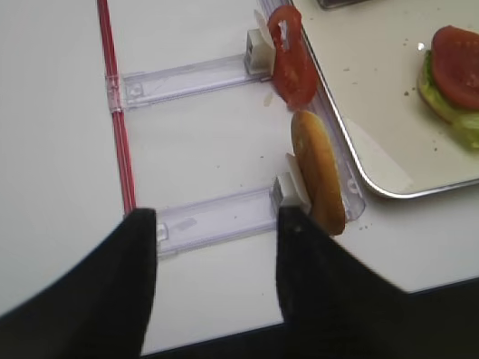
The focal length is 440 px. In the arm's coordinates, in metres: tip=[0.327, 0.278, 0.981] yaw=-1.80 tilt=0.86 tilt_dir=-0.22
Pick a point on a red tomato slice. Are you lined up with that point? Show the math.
Red tomato slice: pixel (467, 60)
Going straight down, the gripper lands at: (219, 320)
Gap right in the picture ≈ 0.211 m
Gap up in the picture ≈ 0.195 m
Picture right, in the arm's axes = (cos(yaw), sin(yaw)) = (cos(-1.80), sin(-1.80)) = (-0.227, -0.974)
Picture up, in the arm's axes = (-sin(yaw), cos(yaw)) = (0.974, -0.227)
Move = gap right × picture right + gap up × picture up = 0.211 × (-0.227, -0.974) + 0.195 × (0.974, -0.227) = (0.142, -0.250) m
Goal = tip + move = (0.327, 0.278) + (0.142, -0.250) = (0.469, 0.028) m
Length of the move = √(0.142² + (-0.250)²) = 0.288 m
Lined up (within 0.02 m)? 0.288 ≥ 0.02, so no
